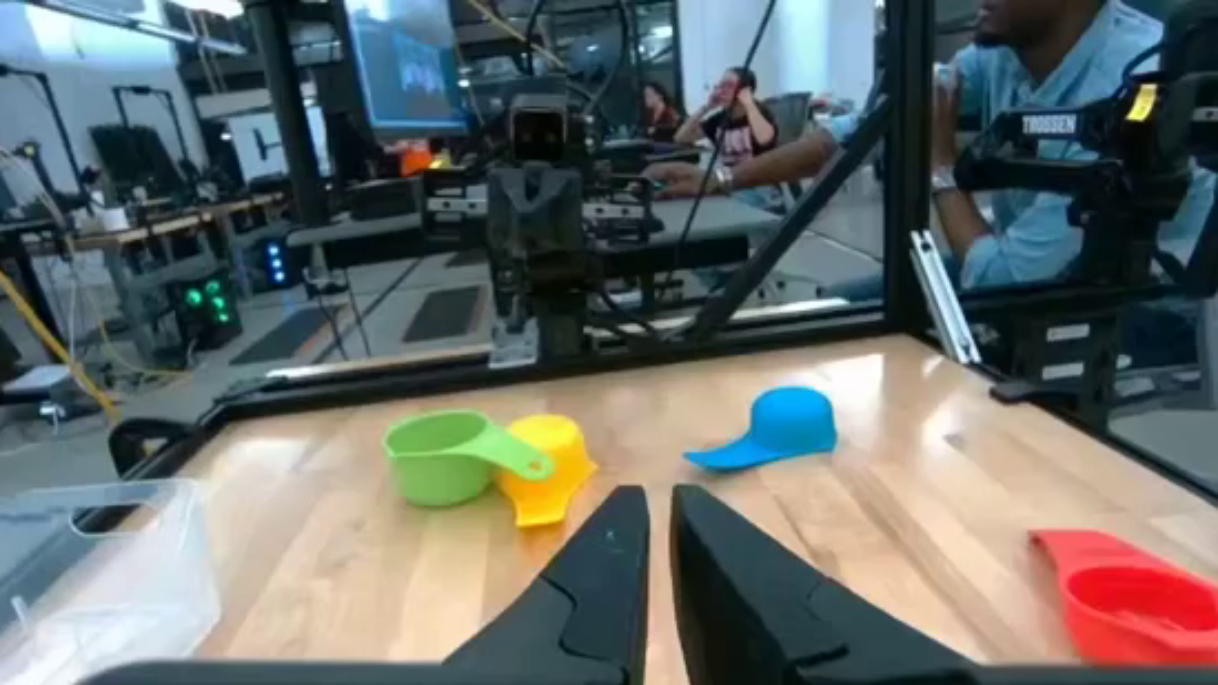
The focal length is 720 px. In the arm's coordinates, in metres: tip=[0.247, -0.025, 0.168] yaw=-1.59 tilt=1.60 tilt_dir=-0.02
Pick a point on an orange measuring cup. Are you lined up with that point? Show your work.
Orange measuring cup: at (1148, 617)
Where the gripper would land, going straight down: below the image
Offset right in the image ≈ 0.213 m
Offset up in the image ≈ 0.166 m
Image right, in the arm's axes = (cos(yaw), sin(yaw)) = (cos(-1.59), sin(-1.59)) = (-0.019, -1.000)
Image up, in the arm's axes = (-sin(yaw), cos(yaw)) = (1.000, -0.019)
Move = offset right · image right + offset up · image up = 0.213 · (-0.019, -1.000) + 0.166 · (1.000, -0.019) = (0.162, -0.216) m
Goal = tip + move = (0.247, -0.025) + (0.162, -0.216) = (0.409, -0.241) m
Distance to move = √(0.162² + (-0.216)²) = 0.270 m
Lined up (within 0.02 m)? 0.270 ≥ 0.02, so no
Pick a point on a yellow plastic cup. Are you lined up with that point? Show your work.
Yellow plastic cup: at (551, 433)
Where the gripper would land, going straight down: below the image
Offset right in the image ≈ -0.056 m
Offset up in the image ≈ 0.400 m
Image right, in the arm's axes = (cos(yaw), sin(yaw)) = (cos(-1.59), sin(-1.59)) = (-0.019, -1.000)
Image up, in the arm's axes = (-sin(yaw), cos(yaw)) = (1.000, -0.019)
Move = offset right · image right + offset up · image up = -0.056 · (-0.019, -1.000) + 0.400 · (1.000, -0.019) = (0.401, 0.048) m
Goal = tip + move = (0.247, -0.025) + (0.401, 0.048) = (0.648, 0.023) m
Distance to move = √(0.401² + 0.048²) = 0.404 m
Lined up (within 0.02 m)? 0.404 ≥ 0.02, so no
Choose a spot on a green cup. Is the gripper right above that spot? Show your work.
Green cup: at (447, 473)
Where the gripper would land, going straight down: below the image
Offset right in the image ≈ -0.130 m
Offset up in the image ≈ 0.372 m
Image right, in the arm's axes = (cos(yaw), sin(yaw)) = (cos(-1.59), sin(-1.59)) = (-0.019, -1.000)
Image up, in the arm's axes = (-sin(yaw), cos(yaw)) = (1.000, -0.019)
Move = offset right · image right + offset up · image up = -0.130 · (-0.019, -1.000) + 0.372 · (1.000, -0.019) = (0.374, 0.123) m
Goal = tip + move = (0.247, -0.025) + (0.374, 0.123) = (0.621, 0.098) m
Distance to move = √(0.374² + 0.123²) = 0.394 m
Lined up (within 0.02 m)? 0.394 ≥ 0.02, so no
